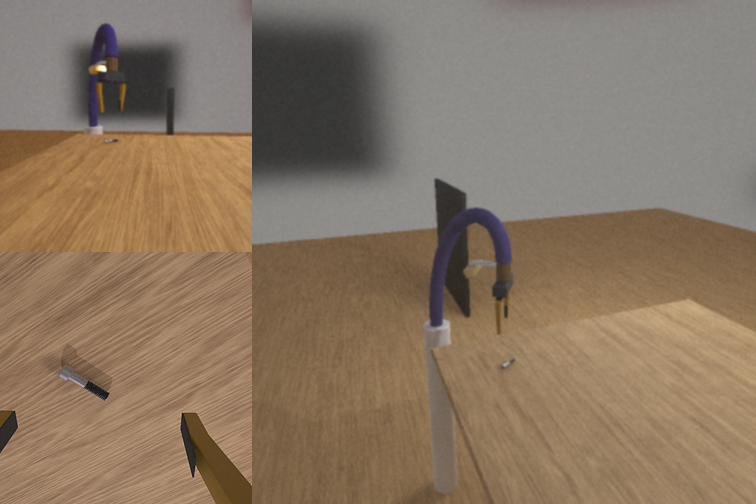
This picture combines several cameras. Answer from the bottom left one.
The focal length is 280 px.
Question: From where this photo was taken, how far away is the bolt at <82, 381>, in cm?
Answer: Maybe 26.8cm.

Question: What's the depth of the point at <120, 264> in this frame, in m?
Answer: I'd estimate 0.240m.

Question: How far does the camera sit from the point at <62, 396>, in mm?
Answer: The camera is 289mm from the point at <62, 396>.

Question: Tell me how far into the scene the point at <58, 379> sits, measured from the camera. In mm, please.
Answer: Approximately 282mm.

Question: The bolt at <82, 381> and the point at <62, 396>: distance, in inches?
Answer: About 1.3in apart.

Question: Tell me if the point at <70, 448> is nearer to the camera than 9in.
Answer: No.

